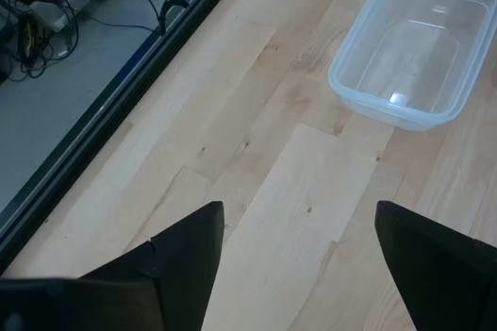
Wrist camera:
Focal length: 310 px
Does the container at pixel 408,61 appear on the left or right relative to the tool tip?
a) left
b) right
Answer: b) right
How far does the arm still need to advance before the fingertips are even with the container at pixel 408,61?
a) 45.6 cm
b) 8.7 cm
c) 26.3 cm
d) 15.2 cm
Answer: c) 26.3 cm
